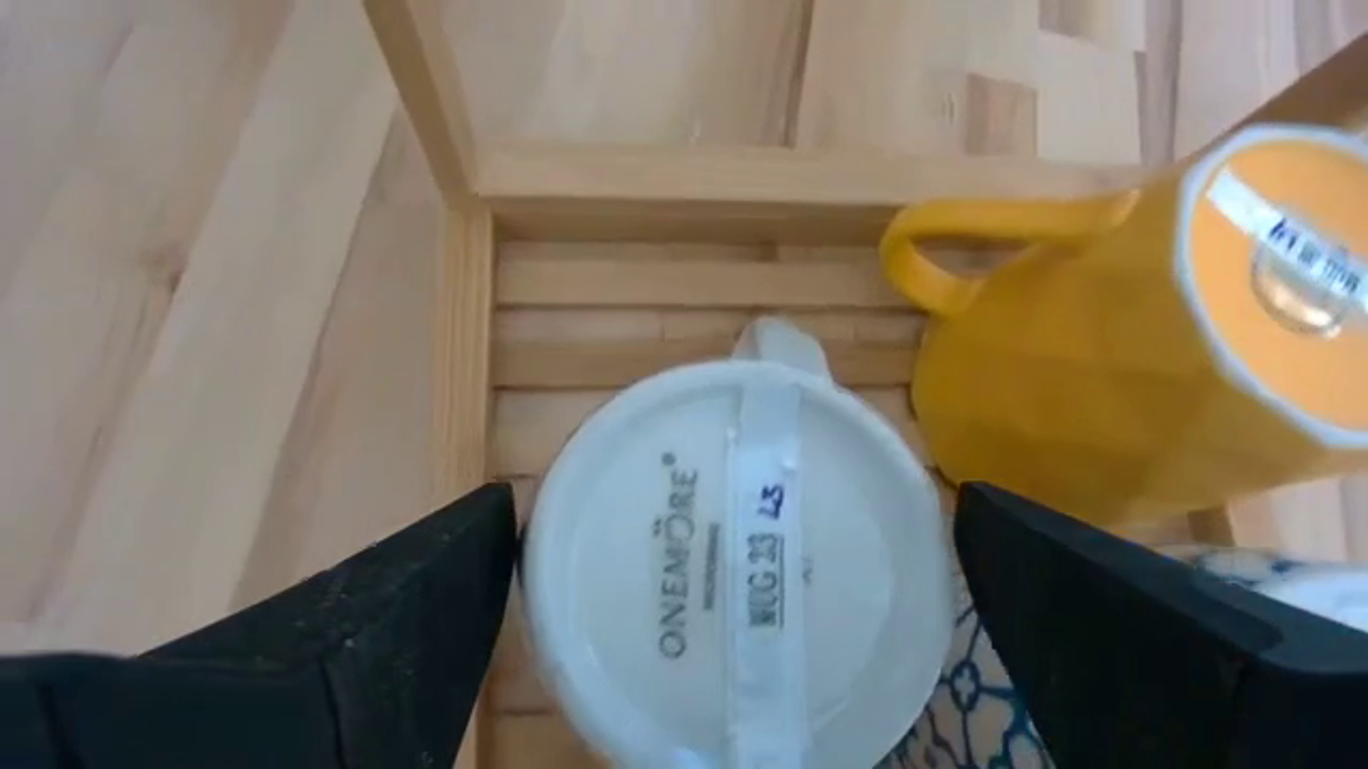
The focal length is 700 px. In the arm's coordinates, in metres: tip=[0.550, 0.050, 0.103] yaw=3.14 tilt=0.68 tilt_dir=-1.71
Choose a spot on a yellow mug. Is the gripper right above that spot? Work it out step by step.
Yellow mug: at (1142, 372)
Where the gripper would land: (747, 508)
Offset right in the picture: about 0.089 m
Offset up in the picture: about 0.032 m
Picture right, in the arm's axes = (cos(yaw), sin(yaw)) = (cos(3.14), sin(3.14)) = (-1.000, 0.002)
Picture up, in the arm's axes = (-sin(yaw), cos(yaw)) = (-0.002, -1.000)
Move = offset right * picture right + offset up * picture up = 0.089 * (-1.000, 0.002) + 0.032 * (-0.002, -1.000) = (-0.089, -0.032) m
Target = tip + move = (0.550, 0.050) + (-0.089, -0.032) = (0.461, 0.018) m
Length of the move = sqrt((-0.089)^2 + (-0.032)^2) = 0.095 m
Lined up (within 0.02 m)? 0.095 >= 0.02, so no
